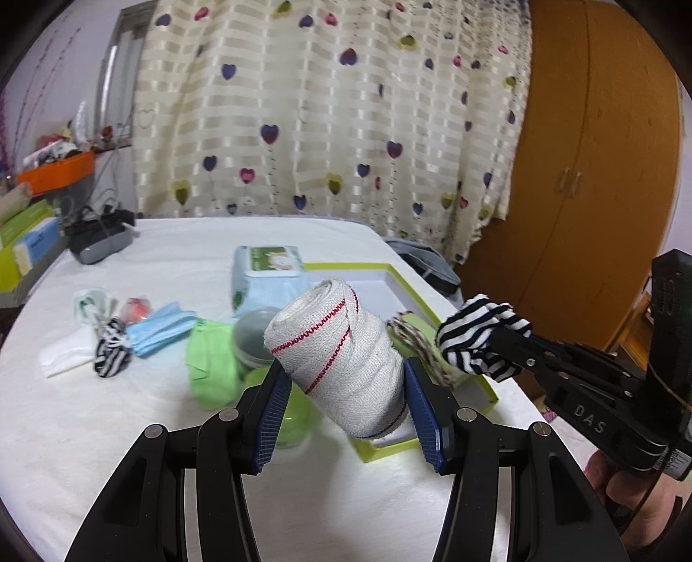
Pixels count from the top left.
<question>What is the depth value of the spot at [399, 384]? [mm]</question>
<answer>110 millimeters</answer>
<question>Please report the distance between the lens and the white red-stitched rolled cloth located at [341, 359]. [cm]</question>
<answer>9.8 centimeters</answer>
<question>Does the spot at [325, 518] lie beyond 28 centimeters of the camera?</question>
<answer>nope</answer>
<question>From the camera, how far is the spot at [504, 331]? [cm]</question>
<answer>15.7 centimeters</answer>
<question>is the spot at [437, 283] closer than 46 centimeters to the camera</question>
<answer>nope</answer>
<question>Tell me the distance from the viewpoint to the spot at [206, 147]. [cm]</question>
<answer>57.0 centimeters</answer>
